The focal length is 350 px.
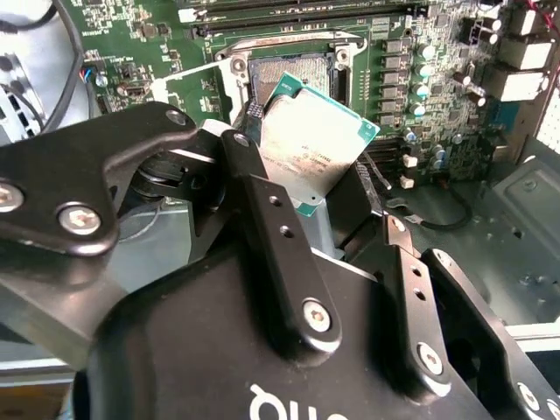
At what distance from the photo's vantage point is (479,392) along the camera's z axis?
0.297ft

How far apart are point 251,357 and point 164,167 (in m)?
0.066

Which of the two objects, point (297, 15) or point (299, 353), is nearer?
point (299, 353)

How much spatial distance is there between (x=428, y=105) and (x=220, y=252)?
24.0 cm

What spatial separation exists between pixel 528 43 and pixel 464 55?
3.7 cm

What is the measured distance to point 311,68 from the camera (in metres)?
0.240

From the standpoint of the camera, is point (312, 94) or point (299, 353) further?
point (312, 94)

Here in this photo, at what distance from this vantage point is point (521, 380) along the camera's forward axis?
87 millimetres

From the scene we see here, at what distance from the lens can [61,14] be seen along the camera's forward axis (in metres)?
0.213

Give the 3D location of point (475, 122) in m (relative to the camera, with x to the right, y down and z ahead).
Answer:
(0.155, -0.068, 0.271)

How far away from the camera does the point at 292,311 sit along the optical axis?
6.3 centimetres

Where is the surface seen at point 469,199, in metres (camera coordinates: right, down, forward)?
(0.155, -0.007, 0.280)

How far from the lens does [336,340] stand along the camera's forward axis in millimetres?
64

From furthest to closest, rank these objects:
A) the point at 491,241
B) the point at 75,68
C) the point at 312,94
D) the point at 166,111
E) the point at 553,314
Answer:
the point at 491,241, the point at 75,68, the point at 553,314, the point at 312,94, the point at 166,111

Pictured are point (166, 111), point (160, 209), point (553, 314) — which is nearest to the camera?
point (166, 111)

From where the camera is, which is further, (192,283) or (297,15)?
(297,15)

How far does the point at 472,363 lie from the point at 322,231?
6.95 inches

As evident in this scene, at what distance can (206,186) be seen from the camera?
113mm

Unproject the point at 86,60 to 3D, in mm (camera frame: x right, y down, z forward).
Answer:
(-133, -103, 238)

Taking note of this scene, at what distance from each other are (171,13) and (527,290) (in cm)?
28.0

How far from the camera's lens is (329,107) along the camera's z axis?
0.140 metres

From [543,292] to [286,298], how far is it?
199 mm

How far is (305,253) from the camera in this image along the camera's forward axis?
0.081m
